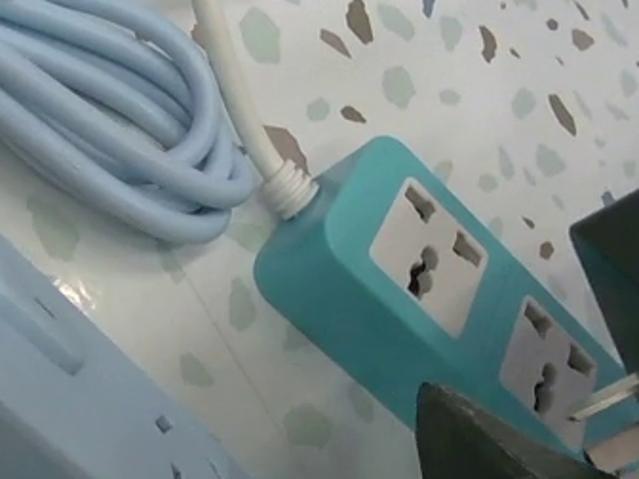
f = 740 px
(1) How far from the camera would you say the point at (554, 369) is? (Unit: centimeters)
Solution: Around 21.3 cm.
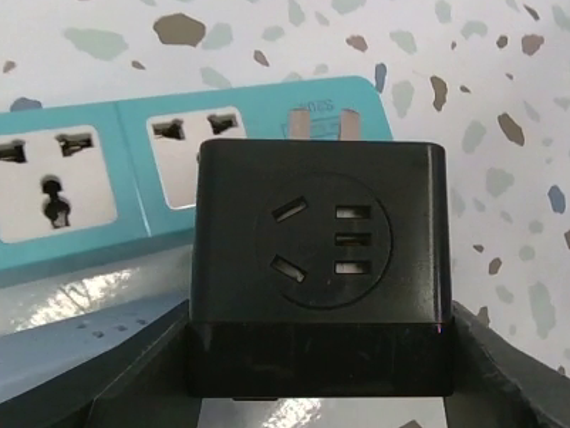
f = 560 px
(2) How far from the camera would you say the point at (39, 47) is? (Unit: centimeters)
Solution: Around 22.2 cm.
